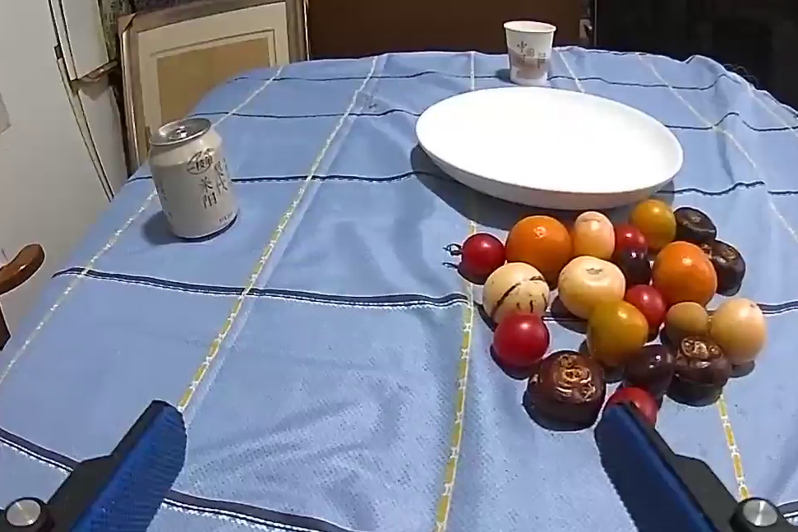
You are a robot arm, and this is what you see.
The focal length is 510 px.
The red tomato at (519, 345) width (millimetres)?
Just about 32 millimetres.
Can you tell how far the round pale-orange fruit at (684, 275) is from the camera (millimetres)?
About 280 millimetres from the camera.
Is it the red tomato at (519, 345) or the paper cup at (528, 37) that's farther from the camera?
I'd go with the paper cup.
